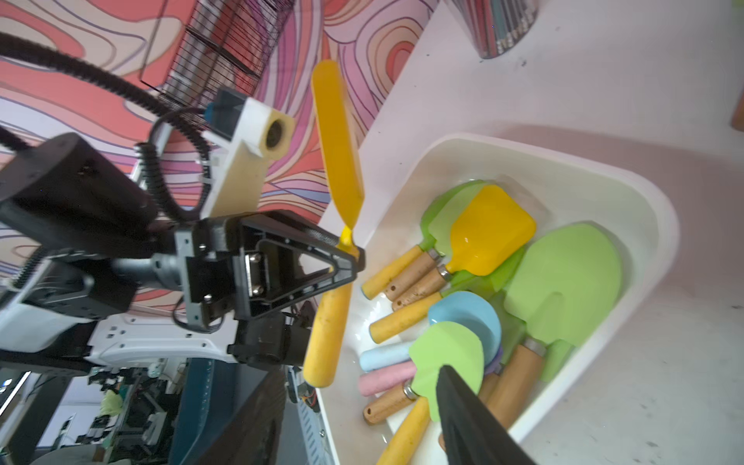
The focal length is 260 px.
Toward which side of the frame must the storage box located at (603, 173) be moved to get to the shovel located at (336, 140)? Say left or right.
left
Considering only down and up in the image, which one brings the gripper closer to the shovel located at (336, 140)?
up
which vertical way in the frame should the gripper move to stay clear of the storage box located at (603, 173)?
down
